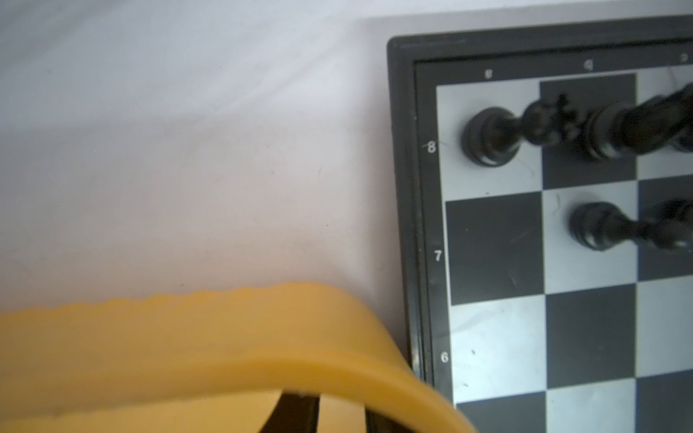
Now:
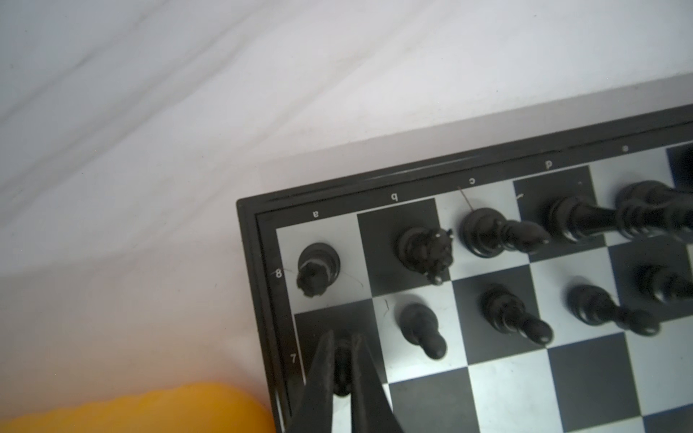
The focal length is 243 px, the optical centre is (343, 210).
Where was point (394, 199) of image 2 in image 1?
[588, 68]
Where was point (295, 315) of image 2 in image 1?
[446, 203]
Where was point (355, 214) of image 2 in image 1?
[537, 81]
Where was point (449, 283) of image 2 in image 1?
[635, 183]
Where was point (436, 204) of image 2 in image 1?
[636, 81]
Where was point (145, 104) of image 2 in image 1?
out of view
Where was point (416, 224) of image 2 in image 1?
[609, 104]
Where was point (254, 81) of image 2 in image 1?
out of view
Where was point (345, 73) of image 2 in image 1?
out of view
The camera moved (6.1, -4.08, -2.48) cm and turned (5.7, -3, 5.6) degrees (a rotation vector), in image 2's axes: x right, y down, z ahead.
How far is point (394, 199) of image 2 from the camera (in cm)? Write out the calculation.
In image 1: (588, 68)
Lens distortion: small, but non-square pixels can throw off triangulation
Estimated depth ≈ 10.8 cm
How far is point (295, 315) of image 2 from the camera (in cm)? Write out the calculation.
In image 1: (446, 203)
Lens distortion: small
With the camera's turn undone = (446, 203) rotated by (-5.7, 3, -5.6) degrees = (461, 216)
Shift in x = 461 - 295 = 166 px
Pixels from centre = 461 - 343 = 118 px
Depth = (focal length × move right - pixels from centre × move ahead) / shift = (243 × 6.1 - 118 × (-2.48)) / 166 = (1482.3 - (-292.64)) / 166 = 1774.94 / 166 = 10.7 cm
